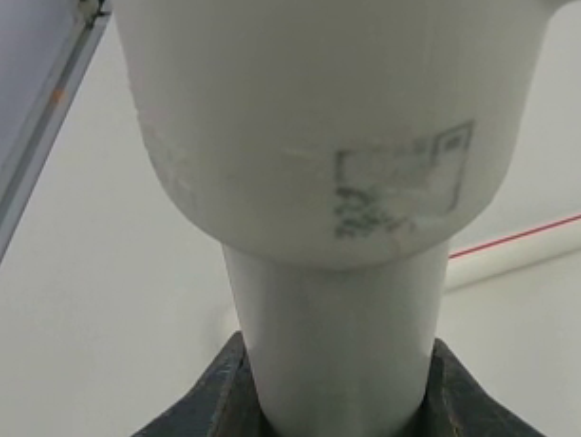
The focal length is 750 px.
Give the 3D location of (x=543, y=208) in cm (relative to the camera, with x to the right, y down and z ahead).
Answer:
(17.3, -0.7, 49.8)

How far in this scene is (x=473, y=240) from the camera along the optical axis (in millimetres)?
487

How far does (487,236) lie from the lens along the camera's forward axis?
0.486 m

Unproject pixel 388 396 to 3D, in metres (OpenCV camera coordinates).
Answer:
(0.014, 0.026, 0.106)

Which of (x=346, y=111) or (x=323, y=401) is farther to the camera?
(x=323, y=401)

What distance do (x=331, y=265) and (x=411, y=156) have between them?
16mm

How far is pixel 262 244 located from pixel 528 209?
453 mm

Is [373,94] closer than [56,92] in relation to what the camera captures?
Yes

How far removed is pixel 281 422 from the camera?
11.5 cm

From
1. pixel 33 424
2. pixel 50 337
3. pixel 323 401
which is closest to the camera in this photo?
pixel 323 401

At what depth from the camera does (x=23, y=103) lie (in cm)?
64.4

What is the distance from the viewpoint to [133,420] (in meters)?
0.431

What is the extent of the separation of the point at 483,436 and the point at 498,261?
396 millimetres

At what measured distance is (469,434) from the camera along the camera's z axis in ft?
0.293

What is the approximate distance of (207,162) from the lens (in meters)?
0.073

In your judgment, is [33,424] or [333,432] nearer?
[333,432]

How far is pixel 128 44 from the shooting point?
7.3 centimetres

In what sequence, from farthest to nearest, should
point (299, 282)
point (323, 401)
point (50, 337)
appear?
point (50, 337)
point (323, 401)
point (299, 282)

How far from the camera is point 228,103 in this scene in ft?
0.217

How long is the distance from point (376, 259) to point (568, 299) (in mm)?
412

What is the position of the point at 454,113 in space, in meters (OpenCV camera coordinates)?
(0.014, -0.009, 0.065)

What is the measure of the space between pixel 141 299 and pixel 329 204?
426mm
